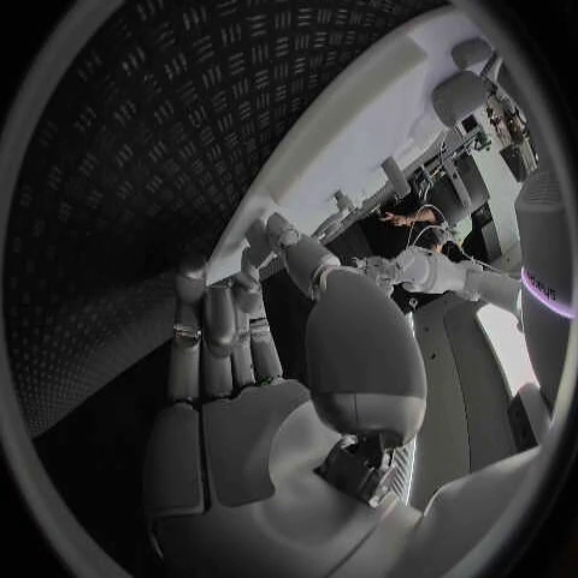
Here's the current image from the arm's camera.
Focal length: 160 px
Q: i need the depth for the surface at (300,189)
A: ~8.7cm
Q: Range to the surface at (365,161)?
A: ~10.5cm
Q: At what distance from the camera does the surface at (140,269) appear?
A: ~7.1cm
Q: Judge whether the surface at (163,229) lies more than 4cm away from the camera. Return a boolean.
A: true
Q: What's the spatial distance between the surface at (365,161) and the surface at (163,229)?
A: ~14.3cm
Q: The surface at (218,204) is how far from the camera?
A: ~8.1cm
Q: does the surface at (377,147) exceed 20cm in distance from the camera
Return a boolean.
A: false
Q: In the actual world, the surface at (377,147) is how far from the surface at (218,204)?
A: ~11.6cm
